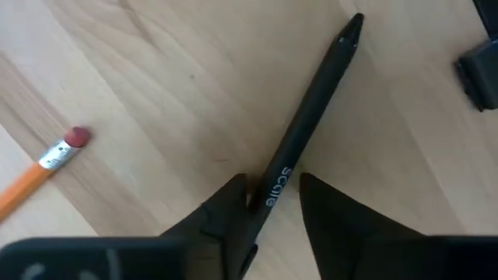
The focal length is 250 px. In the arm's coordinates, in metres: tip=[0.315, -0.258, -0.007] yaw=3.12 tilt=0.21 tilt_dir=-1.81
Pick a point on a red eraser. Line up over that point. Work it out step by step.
Red eraser: pixel (78, 135)
Where the gripper would land: (274, 186)
Offset right in the picture ≈ -0.078 m
Offset up in the picture ≈ 0.022 m
Picture right, in the arm's axes = (cos(yaw), sin(yaw)) = (cos(3.12), sin(3.12)) = (-1.000, 0.022)
Picture up, in the arm's axes = (-sin(yaw), cos(yaw)) = (-0.022, -1.000)
Move = offset right × picture right + offset up × picture up = -0.078 × (-1.000, 0.022) + 0.022 × (-0.022, -1.000) = (0.078, -0.024) m
Goal = tip + move = (0.315, -0.258) + (0.078, -0.024) = (0.393, -0.282) m
Distance to move = √(0.078² + (-0.024)²) = 0.082 m
Lined up before the move (within 0.02 m)? 0.082 ≥ 0.02, so no
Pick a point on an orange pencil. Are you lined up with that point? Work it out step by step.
Orange pencil: pixel (68, 146)
Where the gripper would land: (274, 186)
Offset right in the picture ≈ -0.082 m
Offset up in the picture ≈ 0.018 m
Picture right, in the arm's axes = (cos(yaw), sin(yaw)) = (cos(3.12), sin(3.12)) = (-1.000, 0.022)
Picture up, in the arm's axes = (-sin(yaw), cos(yaw)) = (-0.022, -1.000)
Move = offset right × picture right + offset up × picture up = -0.082 × (-1.000, 0.022) + 0.018 × (-0.022, -1.000) = (0.082, -0.020) m
Goal = tip + move = (0.315, -0.258) + (0.082, -0.020) = (0.397, -0.278) m
Distance to move = √(0.082² + (-0.020)²) = 0.084 m
Lined up (within 0.02 m)? 0.084 ≥ 0.02, so no
